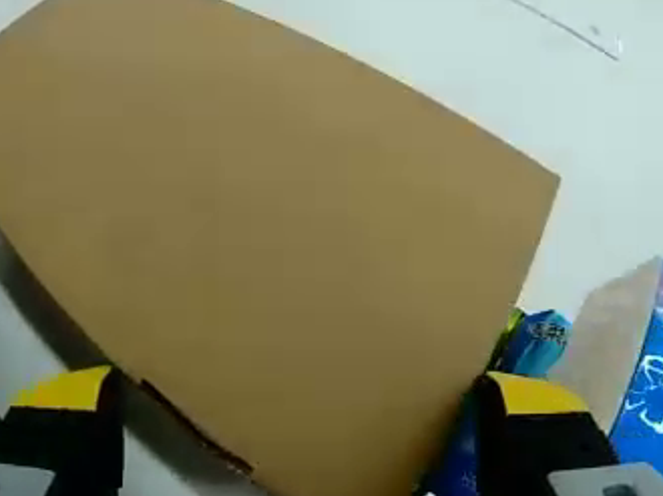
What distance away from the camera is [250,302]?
124mm

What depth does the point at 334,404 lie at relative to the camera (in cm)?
11.4

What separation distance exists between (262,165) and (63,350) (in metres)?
0.159

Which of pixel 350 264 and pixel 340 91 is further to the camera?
pixel 340 91

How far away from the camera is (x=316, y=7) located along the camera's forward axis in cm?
33.2

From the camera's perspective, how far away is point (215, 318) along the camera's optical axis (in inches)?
4.79

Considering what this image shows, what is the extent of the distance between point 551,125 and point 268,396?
30.4 cm

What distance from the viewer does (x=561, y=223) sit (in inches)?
10.31

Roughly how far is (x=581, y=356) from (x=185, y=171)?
0.520 ft

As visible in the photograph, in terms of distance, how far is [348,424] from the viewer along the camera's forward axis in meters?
0.113

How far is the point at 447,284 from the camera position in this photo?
125mm

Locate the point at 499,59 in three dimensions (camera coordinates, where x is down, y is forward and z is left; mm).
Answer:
(-161, 328, -154)

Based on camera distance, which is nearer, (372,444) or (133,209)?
(372,444)

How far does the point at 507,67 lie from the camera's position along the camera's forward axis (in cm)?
32.6

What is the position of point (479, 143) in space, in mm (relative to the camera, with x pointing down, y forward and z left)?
(-37, 148, -56)

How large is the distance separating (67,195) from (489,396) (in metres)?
0.156

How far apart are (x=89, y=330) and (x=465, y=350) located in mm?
113

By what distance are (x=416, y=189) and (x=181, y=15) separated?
0.141m

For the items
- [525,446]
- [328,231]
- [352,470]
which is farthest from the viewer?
[328,231]

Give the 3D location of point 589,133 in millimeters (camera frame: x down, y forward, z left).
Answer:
(-88, 304, -223)

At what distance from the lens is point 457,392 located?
0.375 ft

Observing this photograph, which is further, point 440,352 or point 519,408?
point 440,352

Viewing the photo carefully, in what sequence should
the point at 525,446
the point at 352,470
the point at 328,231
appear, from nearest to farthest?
the point at 525,446 → the point at 352,470 → the point at 328,231
